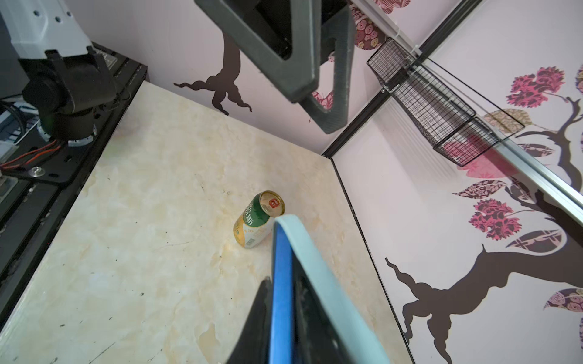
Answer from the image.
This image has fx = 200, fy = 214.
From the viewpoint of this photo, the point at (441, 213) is 55.5 cm away.
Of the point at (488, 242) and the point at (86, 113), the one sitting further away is the point at (488, 242).
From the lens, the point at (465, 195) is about 52.3 cm away.
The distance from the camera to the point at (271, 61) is 9.2 cm.
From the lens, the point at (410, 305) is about 55.8 cm away.
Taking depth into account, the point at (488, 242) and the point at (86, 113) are 83.6 cm apart.
